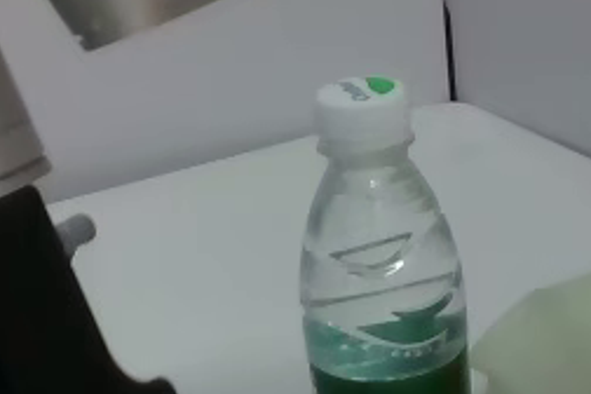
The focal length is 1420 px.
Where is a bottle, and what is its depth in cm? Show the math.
Pixel: (390, 345)
Opposite edges: (302, 326), (465, 308)
Size in pixels = √((465 - 302)² + (326 - 308)²) = 164 px
Real size ≈ 5.8 cm
Distance from the camera = focal length × real size / size in pixels = 1420 × 5.8 / 164 = 50.2 cm
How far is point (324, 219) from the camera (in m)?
0.487
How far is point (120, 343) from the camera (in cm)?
73.0
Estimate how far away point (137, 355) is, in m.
0.717
